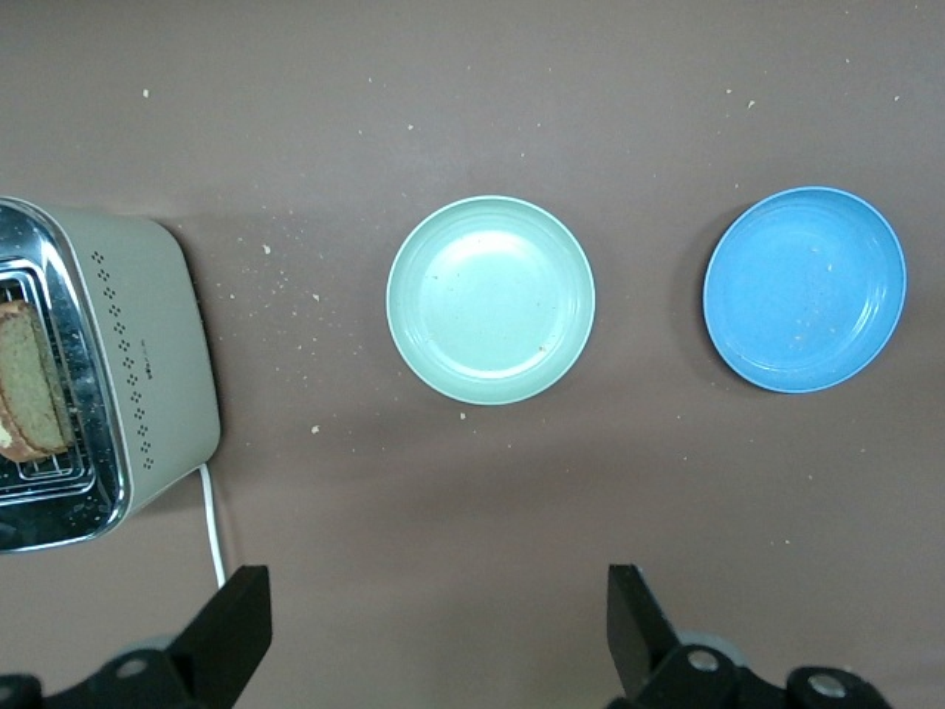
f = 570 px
Which answer, left or right, is the true side of the gripper where the toaster sits in the camera view?
a) left b) right

a) left

If the gripper's shell got scuffed by the toaster, which side, left or right in the camera's view, would the scuff least likely be on?
a) right b) left

a) right

